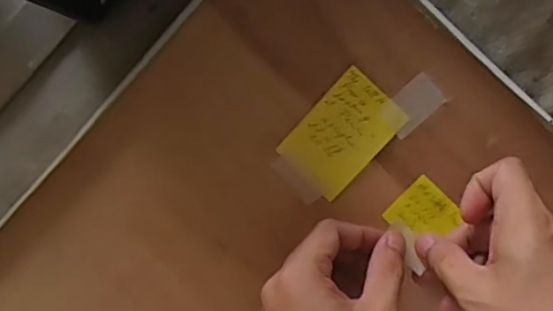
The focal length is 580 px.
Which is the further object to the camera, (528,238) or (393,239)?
(393,239)

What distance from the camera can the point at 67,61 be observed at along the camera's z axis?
16.29 inches

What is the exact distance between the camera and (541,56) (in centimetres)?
36.6

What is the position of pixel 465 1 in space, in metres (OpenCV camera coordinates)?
(0.121, -0.098, 0.372)

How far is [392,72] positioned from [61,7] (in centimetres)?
21.3

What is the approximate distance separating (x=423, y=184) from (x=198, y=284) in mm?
174

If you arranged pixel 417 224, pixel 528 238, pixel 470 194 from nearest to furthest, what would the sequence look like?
pixel 528 238 < pixel 470 194 < pixel 417 224

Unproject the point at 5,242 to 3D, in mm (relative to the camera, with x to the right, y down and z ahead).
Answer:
(-197, 63, 425)

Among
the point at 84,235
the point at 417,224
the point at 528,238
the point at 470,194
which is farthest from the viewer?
the point at 84,235

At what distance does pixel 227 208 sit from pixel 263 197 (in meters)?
0.028

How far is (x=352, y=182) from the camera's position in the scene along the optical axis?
0.386m

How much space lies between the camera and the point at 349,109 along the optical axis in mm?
383

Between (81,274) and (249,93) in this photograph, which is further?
(81,274)

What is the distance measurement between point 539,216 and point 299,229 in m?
0.153

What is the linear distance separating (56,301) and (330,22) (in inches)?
11.21

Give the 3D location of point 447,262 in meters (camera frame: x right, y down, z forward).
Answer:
(0.098, 0.062, 0.335)

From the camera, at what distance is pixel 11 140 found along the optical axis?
0.423m

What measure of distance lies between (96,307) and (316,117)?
216 millimetres

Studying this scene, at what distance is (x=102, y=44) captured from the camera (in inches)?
16.16

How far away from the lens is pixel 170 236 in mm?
417

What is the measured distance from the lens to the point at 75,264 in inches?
16.89

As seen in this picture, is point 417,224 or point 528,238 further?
point 417,224

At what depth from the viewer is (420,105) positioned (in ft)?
1.234
